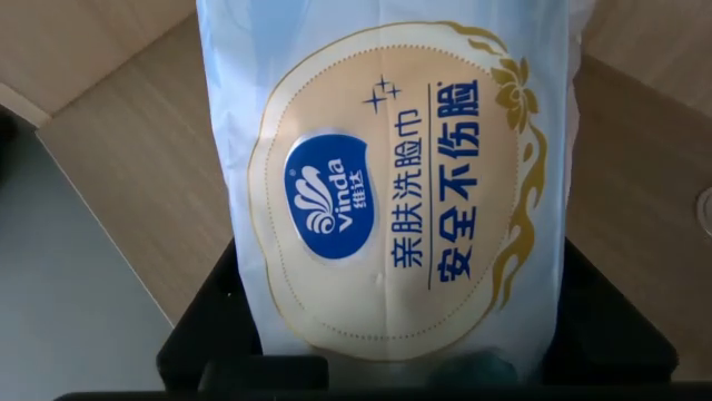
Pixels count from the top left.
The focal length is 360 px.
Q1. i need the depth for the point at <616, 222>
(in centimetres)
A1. 33.4

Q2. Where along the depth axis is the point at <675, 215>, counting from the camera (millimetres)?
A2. 330

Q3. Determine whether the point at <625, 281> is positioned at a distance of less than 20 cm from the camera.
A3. no

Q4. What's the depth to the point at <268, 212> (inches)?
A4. 2.8

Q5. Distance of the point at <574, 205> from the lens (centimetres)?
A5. 34.6

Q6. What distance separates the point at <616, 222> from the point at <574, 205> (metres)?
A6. 0.038

